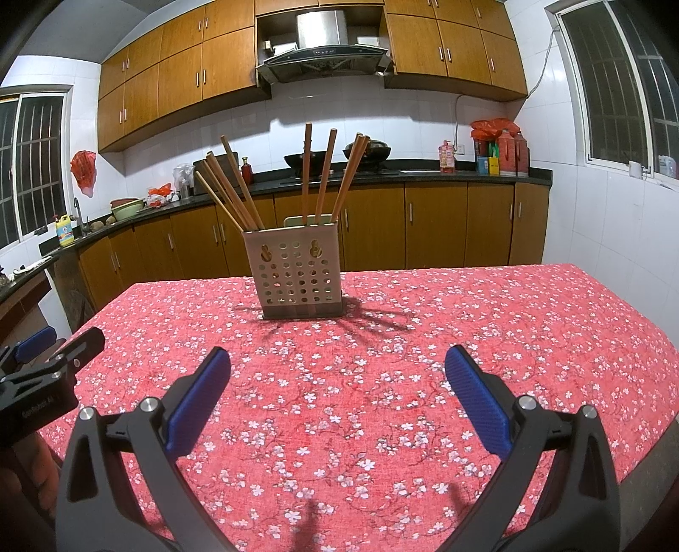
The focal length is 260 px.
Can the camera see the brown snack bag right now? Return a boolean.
false
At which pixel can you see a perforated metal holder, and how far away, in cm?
(298, 271), 36 cm
